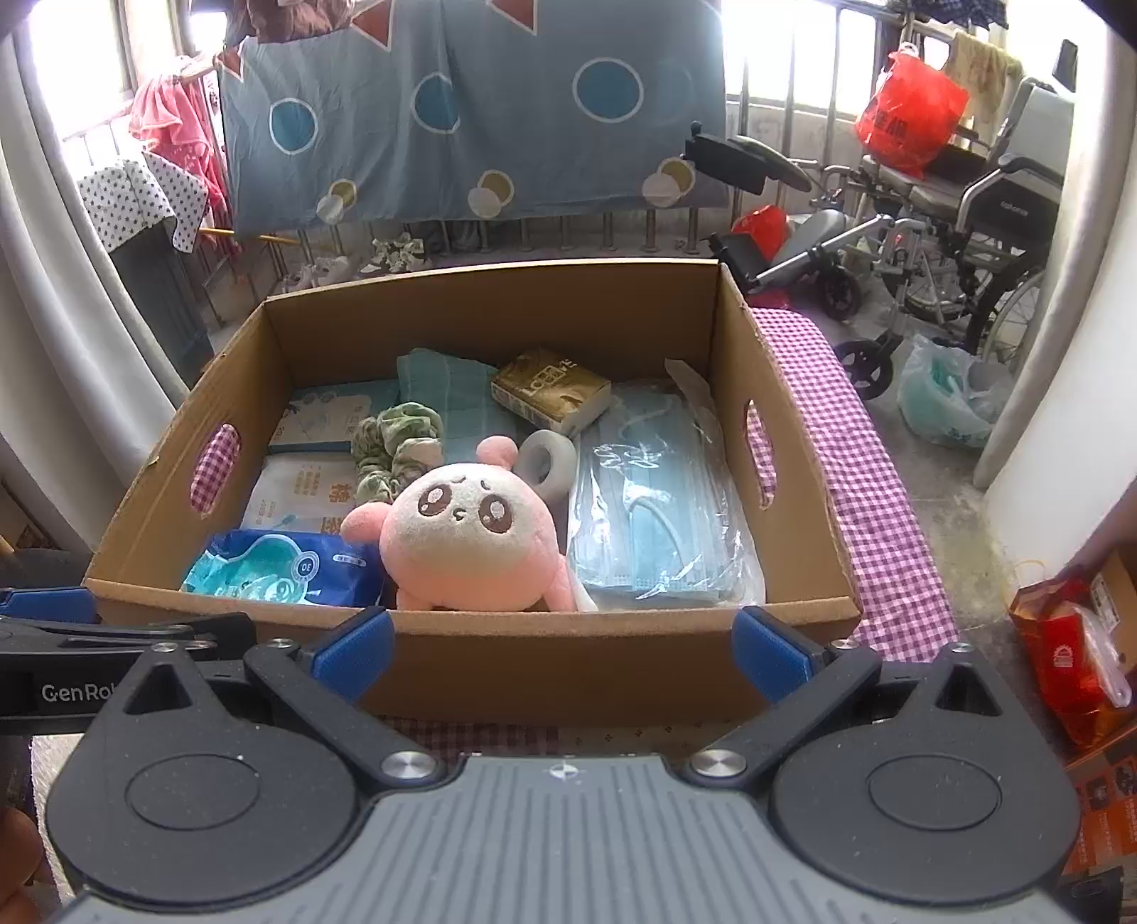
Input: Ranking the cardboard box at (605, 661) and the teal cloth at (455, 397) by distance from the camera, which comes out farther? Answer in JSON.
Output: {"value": "teal cloth"}
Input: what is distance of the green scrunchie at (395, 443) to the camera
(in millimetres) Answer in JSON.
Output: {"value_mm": 320}
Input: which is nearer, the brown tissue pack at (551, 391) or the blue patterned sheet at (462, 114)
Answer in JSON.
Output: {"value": "brown tissue pack"}
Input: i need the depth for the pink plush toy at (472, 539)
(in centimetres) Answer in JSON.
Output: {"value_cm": 24.9}
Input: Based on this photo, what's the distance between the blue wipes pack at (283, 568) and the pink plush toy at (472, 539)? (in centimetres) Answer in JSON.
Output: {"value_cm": 12.6}
